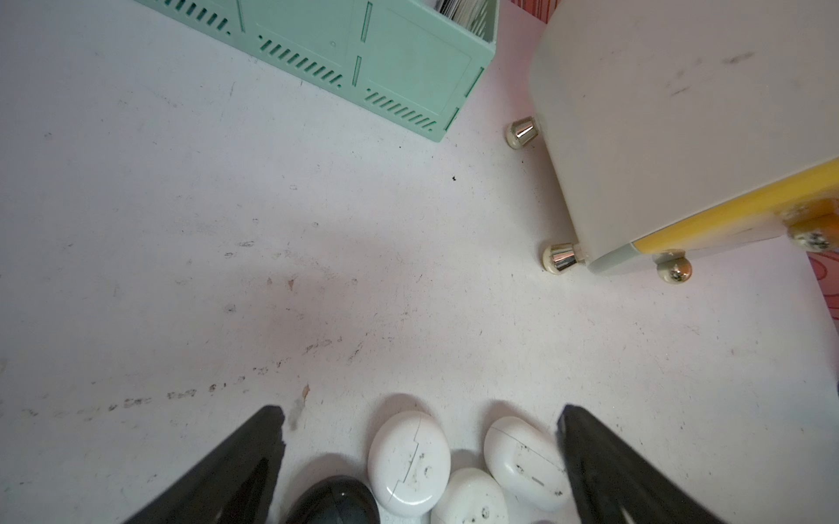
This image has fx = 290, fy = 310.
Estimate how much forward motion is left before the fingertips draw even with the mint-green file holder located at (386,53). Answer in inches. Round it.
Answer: 7
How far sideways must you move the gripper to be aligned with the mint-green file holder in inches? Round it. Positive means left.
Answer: 1
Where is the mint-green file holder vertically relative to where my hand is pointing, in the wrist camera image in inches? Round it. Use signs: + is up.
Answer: 5
